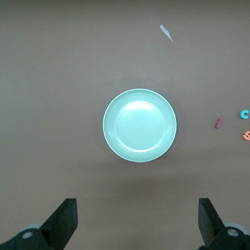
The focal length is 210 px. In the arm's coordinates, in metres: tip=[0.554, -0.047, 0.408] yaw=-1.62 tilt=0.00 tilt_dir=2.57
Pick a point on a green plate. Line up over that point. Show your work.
Green plate: at (138, 125)
Where the gripper would land: (148, 133)
Gap right in the image ≈ -0.025 m
Gap up in the image ≈ 0.024 m
Image right, in the arm's axes = (cos(yaw), sin(yaw)) = (cos(-1.62), sin(-1.62)) = (-0.049, -0.999)
Image up, in the arm's axes = (-sin(yaw), cos(yaw)) = (0.999, -0.049)
Move = gap right * image right + gap up * image up = -0.025 * (-0.049, -0.999) + 0.024 * (0.999, -0.049) = (0.025, 0.024) m
Target = tip + move = (0.554, -0.047) + (0.025, 0.024) = (0.579, -0.023) m
Length of the move = sqrt(0.025^2 + 0.024^2) = 0.035 m
Already lined up (within 0.02 m)? 0.035 >= 0.02, so no
